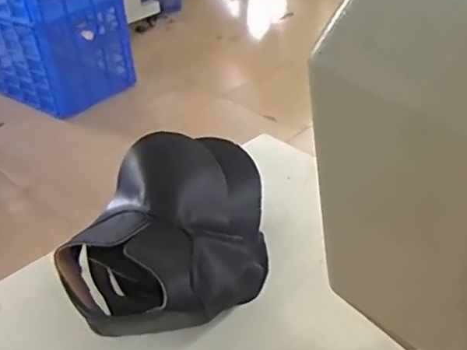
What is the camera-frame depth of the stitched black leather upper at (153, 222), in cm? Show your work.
Opposite edges: (53, 253), (268, 253)
True size across the view: about 21.5 cm
Size in pixels = 268 - 53 = 215 px
Focal length: about 560 px
Distance = focal length * true size / size in pixels = 560 * 21.5 / 215 = 56.0 cm
